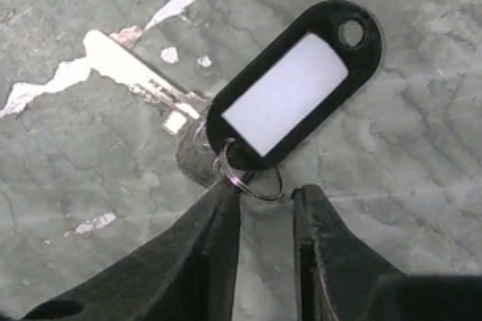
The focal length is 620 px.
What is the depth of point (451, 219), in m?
0.156
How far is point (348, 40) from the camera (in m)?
0.148
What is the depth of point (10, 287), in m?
0.162
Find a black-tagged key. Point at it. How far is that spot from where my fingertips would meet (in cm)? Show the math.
Where the fingertips would meet: pixel (276, 189), depth: about 14.9 cm
Black-tagged key: pixel (326, 56), depth: about 14.9 cm
Forward = object depth - fingertip depth = 14.9 - 14.9 = 0.0 cm
Right of the fingertips: about 1.2 cm
Down from the fingertips: about -3.2 cm
Total distance = sqrt(forward^2 + right^2 + down^2) = sqrt(0.0^2 + 1.2^2 + (-3.2)^2) = 3.4 cm
